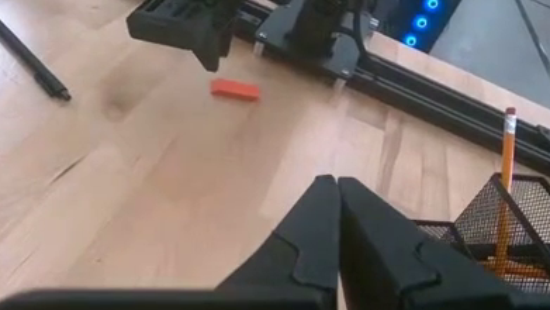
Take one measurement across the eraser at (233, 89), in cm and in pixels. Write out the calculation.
Real size ≈ 5.2 cm
Endpoints: (209, 85), (259, 94)
Size in the image = √((259 − 209)² + (94 − 85)²) = 51 px
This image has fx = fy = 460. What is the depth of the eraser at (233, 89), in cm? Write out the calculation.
Depth = focal length × real size / size in the image = 460 × 5.2 / 51 = 46.9 cm
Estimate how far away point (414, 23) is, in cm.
249.4
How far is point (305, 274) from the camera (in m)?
0.063
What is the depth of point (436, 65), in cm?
69.1
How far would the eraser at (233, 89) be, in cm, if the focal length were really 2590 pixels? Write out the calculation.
Depth = focal length × real size / size in the image = 2590 × 5.2 / 51 = 264.1 cm
